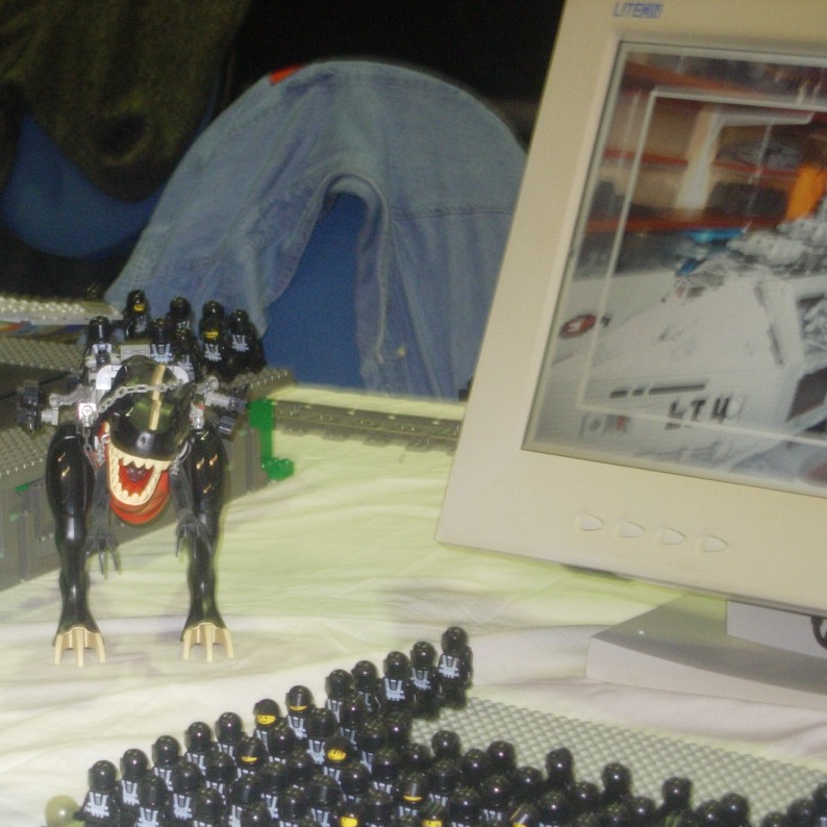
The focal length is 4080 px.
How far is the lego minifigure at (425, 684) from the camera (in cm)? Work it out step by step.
Edge pixels: (422, 640), (429, 718)
True size ≈ 4.1 cm
Size in the image = √((429 - 422)² + (718 - 640)²) = 78 px
Distance = focal length × true size / size in the image = 4080 × 4.1 / 78 = 214.5 cm
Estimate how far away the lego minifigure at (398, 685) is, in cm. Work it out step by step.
Edge pixels: (398, 651), (398, 710)
True size ≈ 3.1 cm
Size in the image = 710 - 651 = 59 px
Distance = focal length × true size / size in the image = 4080 × 3.1 / 59 = 214.4 cm
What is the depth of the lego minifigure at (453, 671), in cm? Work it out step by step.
Edge pixels: (455, 626), (455, 707)
True size ≈ 4.3 cm
Size in the image = 707 - 626 = 81 px
Distance = focal length × true size / size in the image = 4080 × 4.3 / 81 = 216.6 cm
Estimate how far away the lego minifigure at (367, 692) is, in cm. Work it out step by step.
Edge pixels: (363, 660), (375, 717)
True size ≈ 3.0 cm
Size in the image = √((375 - 363)² + (717 - 660)²) = 58 px
Distance = focal length × true size / size in the image = 4080 × 3.0 / 58 = 211.0 cm
